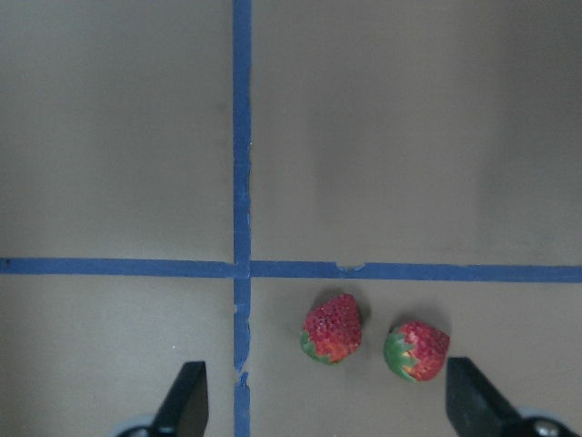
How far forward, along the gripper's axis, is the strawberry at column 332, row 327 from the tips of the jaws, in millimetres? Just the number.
59

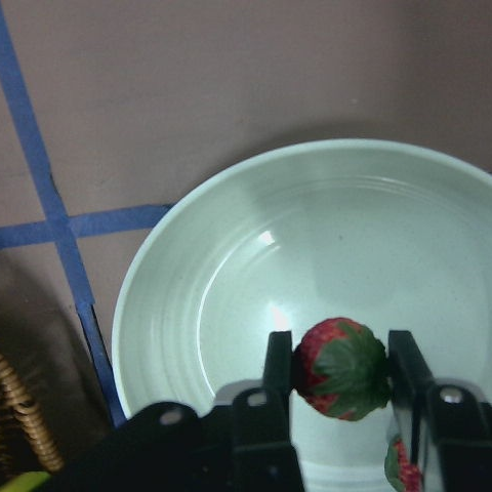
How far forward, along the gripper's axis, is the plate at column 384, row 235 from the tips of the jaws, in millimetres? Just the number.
48

